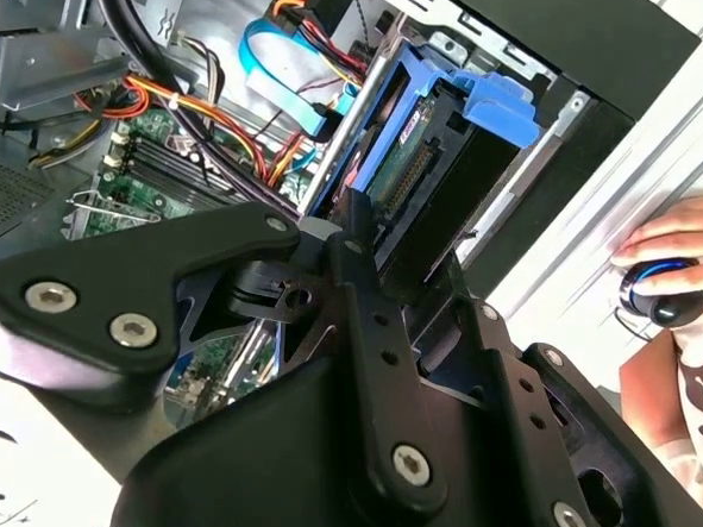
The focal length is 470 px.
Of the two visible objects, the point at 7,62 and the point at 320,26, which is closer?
the point at 320,26

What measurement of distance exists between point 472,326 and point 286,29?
163 mm

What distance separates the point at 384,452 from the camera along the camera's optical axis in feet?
0.21

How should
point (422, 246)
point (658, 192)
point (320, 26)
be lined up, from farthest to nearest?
point (658, 192)
point (320, 26)
point (422, 246)

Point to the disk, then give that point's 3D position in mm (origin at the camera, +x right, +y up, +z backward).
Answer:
[422, 162], at (20, 28, -131)

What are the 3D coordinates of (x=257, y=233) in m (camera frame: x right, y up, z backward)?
(-0.021, 0.007, -0.104)

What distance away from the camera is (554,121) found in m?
0.20

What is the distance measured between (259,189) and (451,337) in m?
0.22

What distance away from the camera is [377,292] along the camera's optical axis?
101mm

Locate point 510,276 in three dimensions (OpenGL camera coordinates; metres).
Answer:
(0.148, -0.012, -0.434)

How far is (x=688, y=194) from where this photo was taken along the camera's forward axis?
0.39 meters

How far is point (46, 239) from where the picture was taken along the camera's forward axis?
0.37m

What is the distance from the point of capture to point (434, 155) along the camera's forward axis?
12.7 centimetres

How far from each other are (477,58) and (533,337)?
0.34m

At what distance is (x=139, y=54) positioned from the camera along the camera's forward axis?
256 mm

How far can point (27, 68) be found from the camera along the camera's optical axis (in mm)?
231

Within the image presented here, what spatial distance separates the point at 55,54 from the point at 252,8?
0.471 feet

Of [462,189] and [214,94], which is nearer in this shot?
[462,189]
